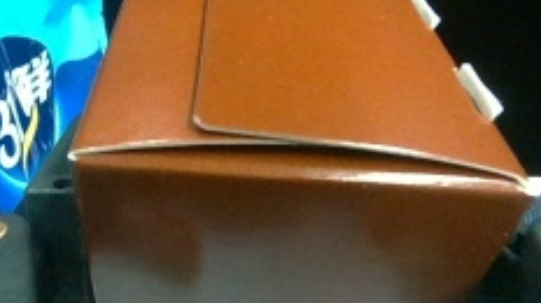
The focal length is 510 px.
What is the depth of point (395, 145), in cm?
6.2
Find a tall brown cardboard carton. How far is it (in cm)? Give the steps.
Pixel: (304, 201)
Endpoints: (75, 178), (521, 178)
Apparent span = 521 - 75 = 446 px
True span: about 5.4 cm
Distance from the camera = focal length * true span / apparent span = 510 * 5.4 / 446 = 6.2 cm
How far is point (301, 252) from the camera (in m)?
0.07
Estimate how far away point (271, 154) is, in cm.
6.2
